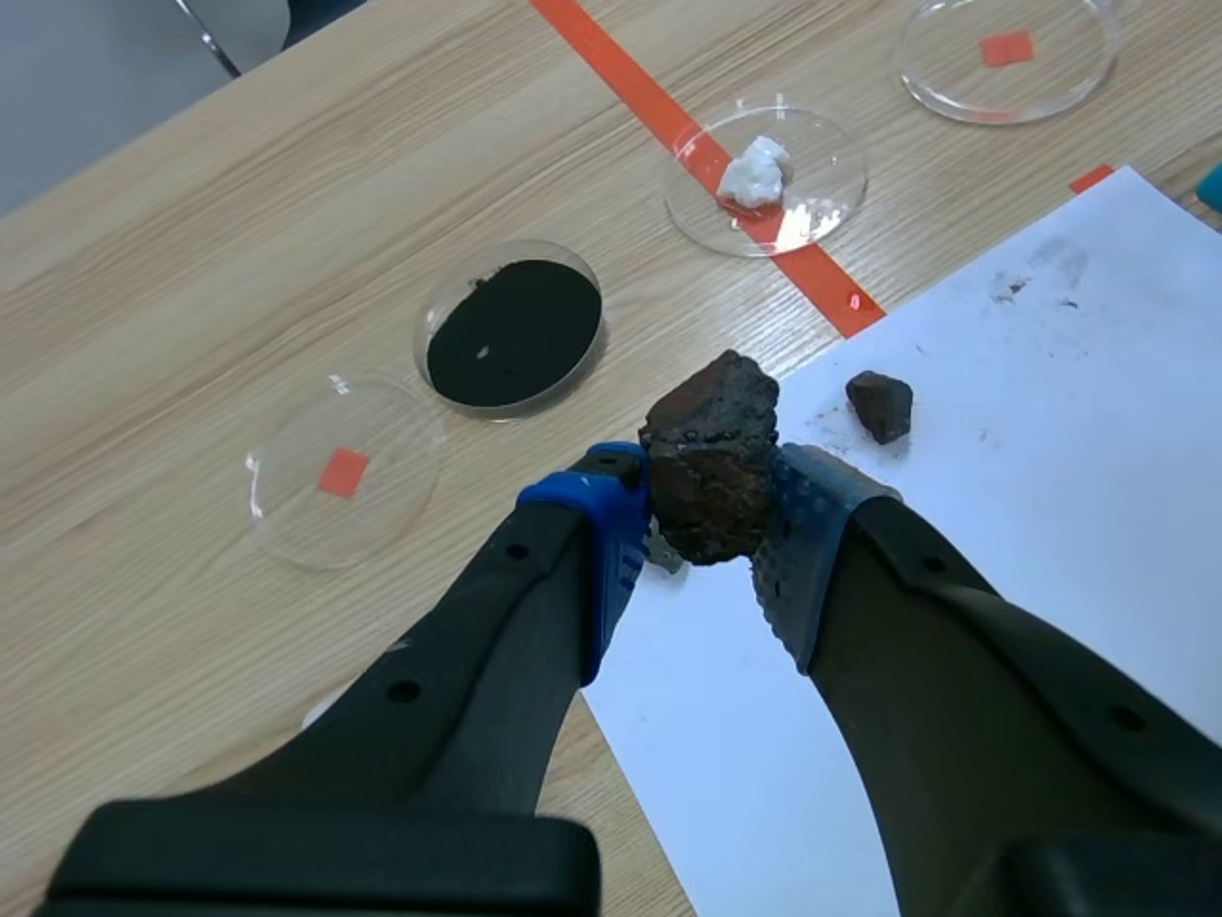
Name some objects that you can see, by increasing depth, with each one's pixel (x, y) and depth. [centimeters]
1. white paper sheet: [1066, 438]; 26.9 cm
2. clear petri dish: [342, 467]; 33.1 cm
3. white crumpled material: [758, 176]; 33.2 cm
4. black powder: [522, 329]; 33.8 cm
5. clear petri dish: [829, 184]; 33.9 cm
6. clear petri dish: [978, 62]; 34.8 cm

